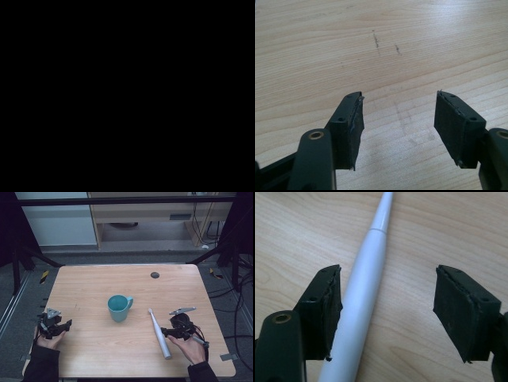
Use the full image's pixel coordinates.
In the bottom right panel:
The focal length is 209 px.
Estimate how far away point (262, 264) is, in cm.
19.1
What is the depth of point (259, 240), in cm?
19.9
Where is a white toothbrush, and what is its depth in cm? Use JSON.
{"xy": [371, 256], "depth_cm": 16.4}
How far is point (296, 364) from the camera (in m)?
0.050
